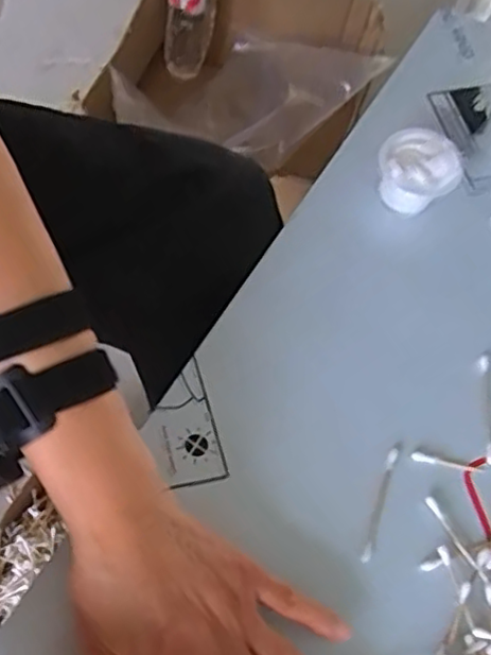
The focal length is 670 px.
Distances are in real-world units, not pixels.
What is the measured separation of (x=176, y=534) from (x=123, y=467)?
0.145 feet

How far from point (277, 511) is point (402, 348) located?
0.146m

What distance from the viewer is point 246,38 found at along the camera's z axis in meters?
1.206

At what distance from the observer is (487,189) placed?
53.8 centimetres

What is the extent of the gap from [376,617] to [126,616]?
141mm

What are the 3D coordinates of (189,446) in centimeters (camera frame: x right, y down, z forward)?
(-3.4, 7.3, 39.3)

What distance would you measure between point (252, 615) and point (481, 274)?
293 mm

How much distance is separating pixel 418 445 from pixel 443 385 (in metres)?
0.049

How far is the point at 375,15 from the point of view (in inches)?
44.75

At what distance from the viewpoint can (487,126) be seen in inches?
22.38

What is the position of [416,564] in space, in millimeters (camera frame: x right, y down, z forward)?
(96, 135, 374)

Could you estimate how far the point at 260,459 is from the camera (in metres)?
0.396

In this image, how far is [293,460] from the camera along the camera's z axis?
1.315 ft

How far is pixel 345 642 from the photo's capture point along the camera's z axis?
337 mm

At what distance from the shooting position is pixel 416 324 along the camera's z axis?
0.477 metres

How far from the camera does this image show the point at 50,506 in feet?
2.452

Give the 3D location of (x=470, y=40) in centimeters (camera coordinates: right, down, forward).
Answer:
(16.4, -20.6, 61.5)

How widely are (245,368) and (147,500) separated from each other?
0.140 m
